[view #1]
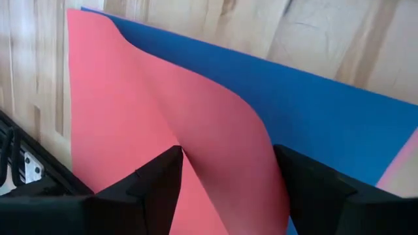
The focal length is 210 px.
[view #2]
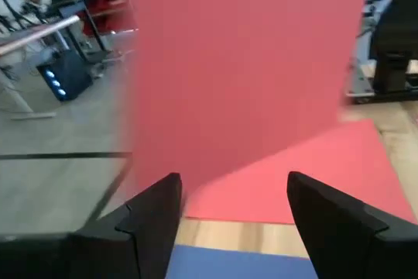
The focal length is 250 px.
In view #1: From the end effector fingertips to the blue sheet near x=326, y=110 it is 71 mm.
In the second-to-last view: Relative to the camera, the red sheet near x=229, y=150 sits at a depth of 106 mm.
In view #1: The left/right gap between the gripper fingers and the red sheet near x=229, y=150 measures 1 mm left.
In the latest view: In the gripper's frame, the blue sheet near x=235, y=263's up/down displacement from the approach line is 197 mm down.
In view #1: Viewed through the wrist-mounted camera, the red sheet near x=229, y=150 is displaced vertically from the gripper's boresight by 5 mm up.
